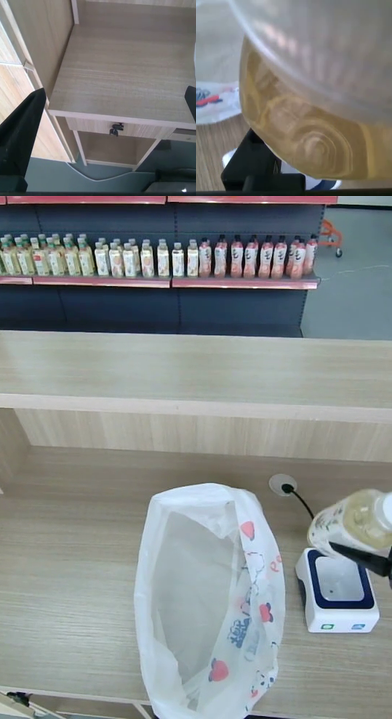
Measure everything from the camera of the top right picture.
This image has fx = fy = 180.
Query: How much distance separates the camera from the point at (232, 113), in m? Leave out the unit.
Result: 0.250
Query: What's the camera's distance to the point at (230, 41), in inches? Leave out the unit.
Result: 12.6
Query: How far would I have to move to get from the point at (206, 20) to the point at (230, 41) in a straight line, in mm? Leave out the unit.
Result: 56
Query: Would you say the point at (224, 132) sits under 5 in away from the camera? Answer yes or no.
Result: No
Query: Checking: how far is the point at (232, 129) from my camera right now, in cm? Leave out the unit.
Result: 26.4
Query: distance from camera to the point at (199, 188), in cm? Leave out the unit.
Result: 22.6
